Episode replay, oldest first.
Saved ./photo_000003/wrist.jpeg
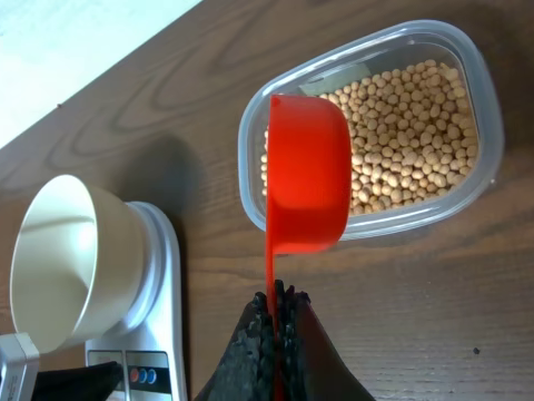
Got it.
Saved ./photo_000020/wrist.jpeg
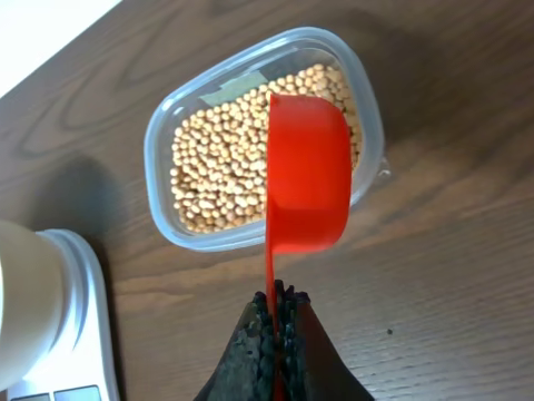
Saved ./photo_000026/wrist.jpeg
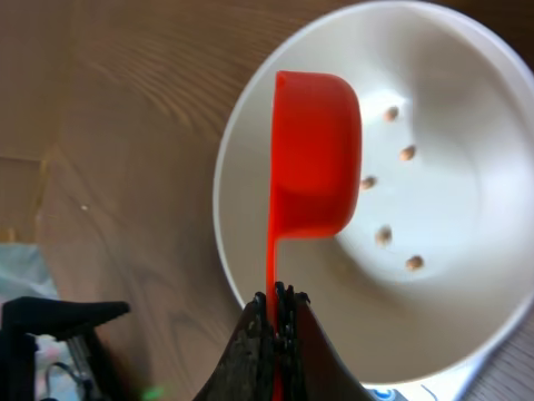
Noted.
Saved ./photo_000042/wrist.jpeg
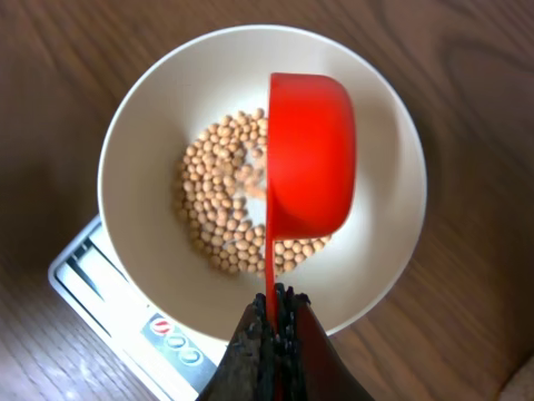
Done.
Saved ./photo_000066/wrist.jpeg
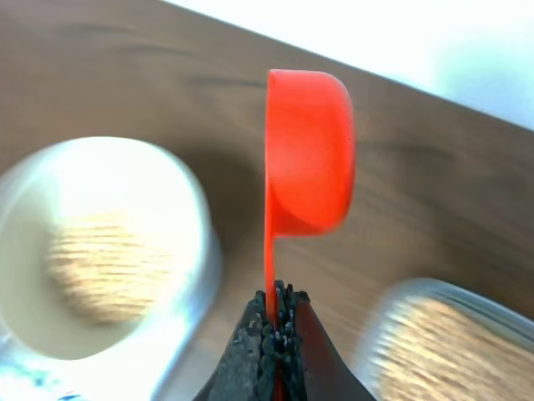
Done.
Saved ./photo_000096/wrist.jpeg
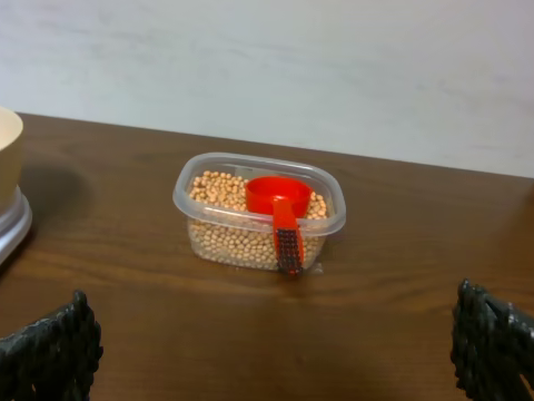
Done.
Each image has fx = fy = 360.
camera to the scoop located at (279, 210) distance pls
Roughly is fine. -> About 12 in.
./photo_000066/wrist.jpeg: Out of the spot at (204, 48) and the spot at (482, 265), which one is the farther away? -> That's the spot at (204, 48).
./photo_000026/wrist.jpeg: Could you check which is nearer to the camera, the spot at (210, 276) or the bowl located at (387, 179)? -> The bowl located at (387, 179), by the look of it.
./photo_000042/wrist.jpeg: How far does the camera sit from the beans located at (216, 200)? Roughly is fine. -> 9 in or so.
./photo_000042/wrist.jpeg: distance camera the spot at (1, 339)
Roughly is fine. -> Roughly 11 in.
